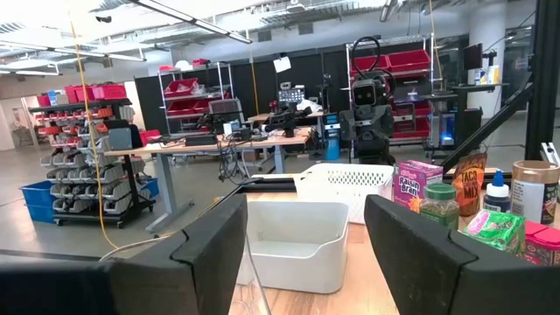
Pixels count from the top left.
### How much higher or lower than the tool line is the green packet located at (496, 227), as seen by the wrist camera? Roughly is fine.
Move 4 inches down.

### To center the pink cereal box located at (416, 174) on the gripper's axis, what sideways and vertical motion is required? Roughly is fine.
Move 9 inches right and 5 inches down.

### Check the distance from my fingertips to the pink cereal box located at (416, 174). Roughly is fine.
Estimated at 17 inches.

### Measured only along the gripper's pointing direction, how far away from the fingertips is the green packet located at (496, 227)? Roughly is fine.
Around 5 inches to go.

